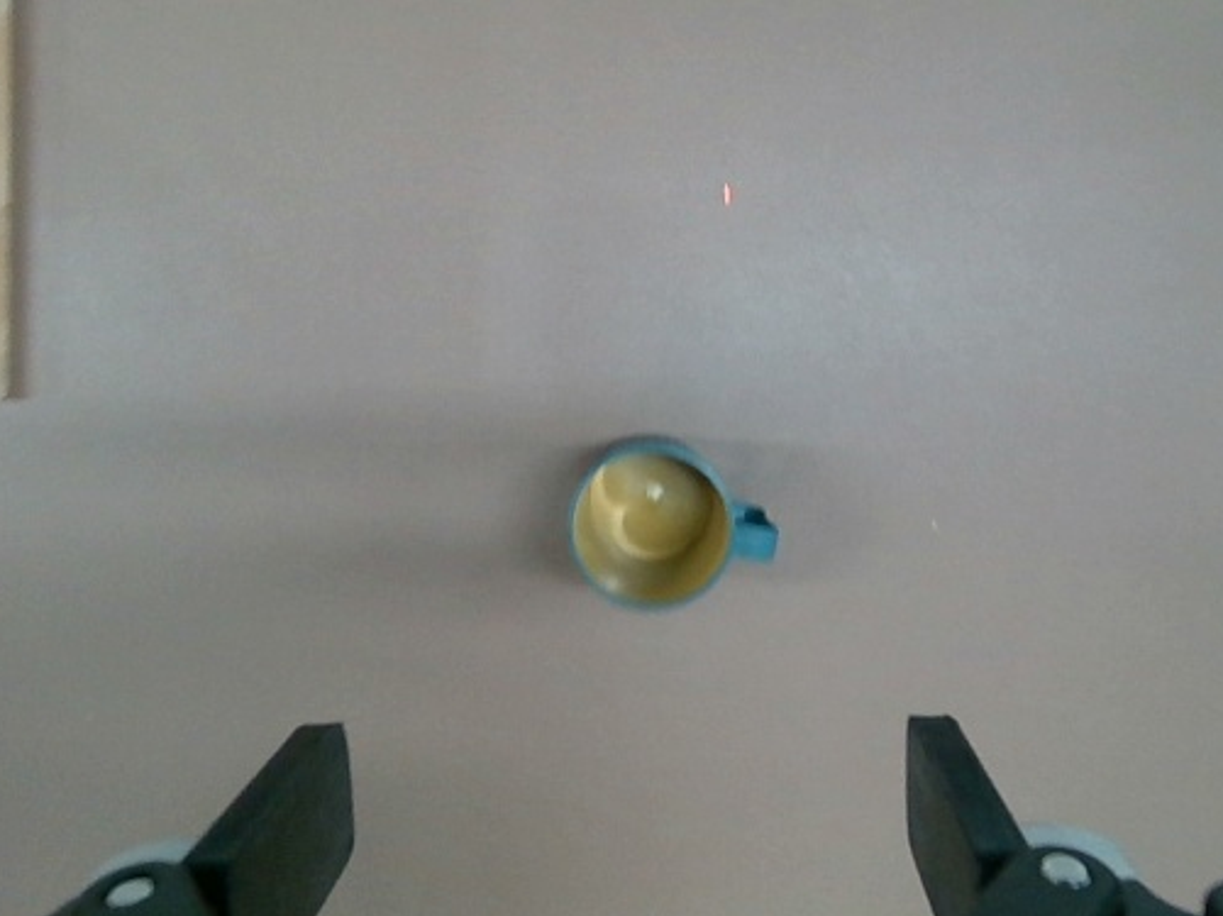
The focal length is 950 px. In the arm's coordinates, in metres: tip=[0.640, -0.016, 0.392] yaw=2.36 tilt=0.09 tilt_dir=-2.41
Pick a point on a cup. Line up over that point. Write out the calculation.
Cup: pixel (655, 523)
Spot straight below the gripper: (664, 476)
Error right in the picture ~ -0.006 m
Error up in the picture ~ -0.028 m
Picture right, in the arm's axes = (cos(yaw), sin(yaw)) = (cos(2.36), sin(2.36)) = (-0.710, 0.704)
Picture up, in the arm's axes = (-sin(yaw), cos(yaw)) = (-0.704, -0.710)
Move = error right * picture right + error up * picture up = -0.006 * (-0.710, 0.704) + (-0.028) * (-0.704, -0.710) = (0.024, 0.016) m
Goal = tip + move = (0.640, -0.016) + (0.024, 0.016) = (0.664, 0.000) m
Length of the move = sqrt(0.024**2 + 0.016**2) = 0.029 m
Already lined up (within 0.02 m)? 0.029 >= 0.02, so no
